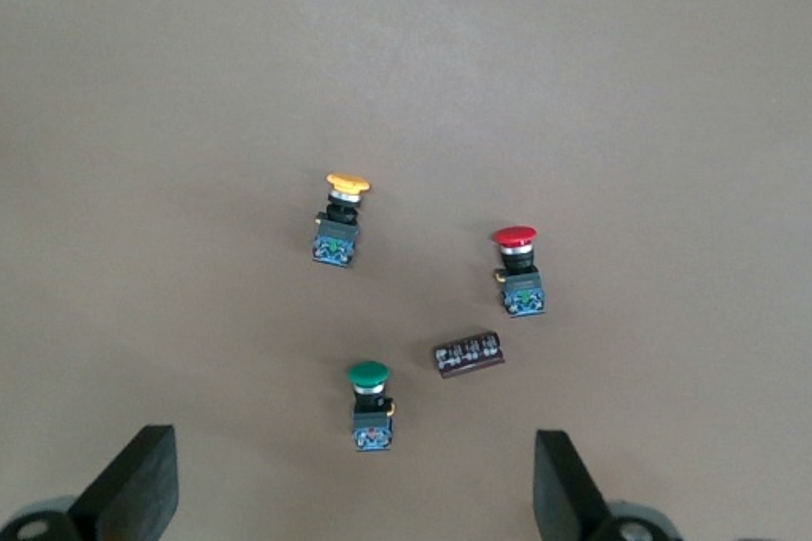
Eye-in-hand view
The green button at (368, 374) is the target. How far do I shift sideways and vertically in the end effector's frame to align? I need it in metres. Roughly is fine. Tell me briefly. Move the gripper 0.02 m left and 0.13 m down.
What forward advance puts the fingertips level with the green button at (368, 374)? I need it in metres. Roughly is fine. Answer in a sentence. The along-axis distance from the fingertips to the green button at (368, 374) works out to 0.40 m.
